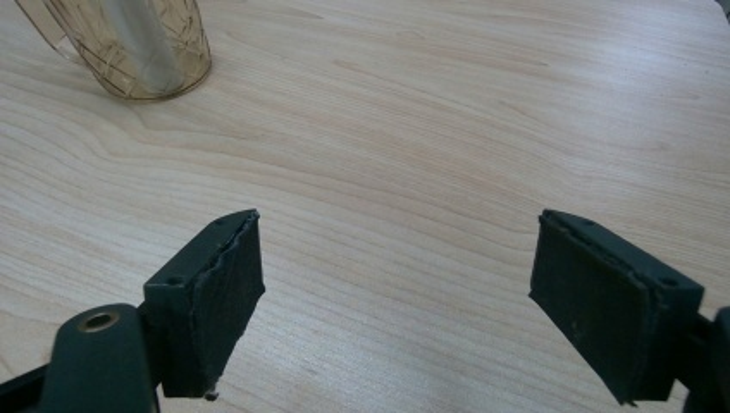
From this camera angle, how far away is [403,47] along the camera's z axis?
0.276m

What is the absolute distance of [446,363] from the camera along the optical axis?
0.142 meters

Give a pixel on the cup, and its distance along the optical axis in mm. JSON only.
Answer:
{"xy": [129, 52], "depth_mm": 205}

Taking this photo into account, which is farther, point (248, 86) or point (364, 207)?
point (248, 86)

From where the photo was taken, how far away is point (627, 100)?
0.802 ft

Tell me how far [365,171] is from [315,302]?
7.7 cm

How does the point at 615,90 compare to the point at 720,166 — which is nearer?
the point at 720,166

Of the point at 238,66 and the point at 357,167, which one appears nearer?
the point at 357,167

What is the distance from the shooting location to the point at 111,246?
0.169 metres

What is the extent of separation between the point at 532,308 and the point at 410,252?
5.6cm

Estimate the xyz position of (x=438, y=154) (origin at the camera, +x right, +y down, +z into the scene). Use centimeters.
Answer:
(4.1, -2.9, 21.0)

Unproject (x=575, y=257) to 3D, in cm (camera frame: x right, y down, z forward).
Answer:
(4.5, 1.1, 8.0)

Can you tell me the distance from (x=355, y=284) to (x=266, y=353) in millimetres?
45

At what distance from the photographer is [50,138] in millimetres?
211

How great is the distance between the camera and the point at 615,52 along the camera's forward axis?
28.0 centimetres

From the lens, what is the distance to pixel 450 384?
0.452 feet

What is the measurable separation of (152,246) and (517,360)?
163mm

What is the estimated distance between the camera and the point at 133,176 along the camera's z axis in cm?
19.5
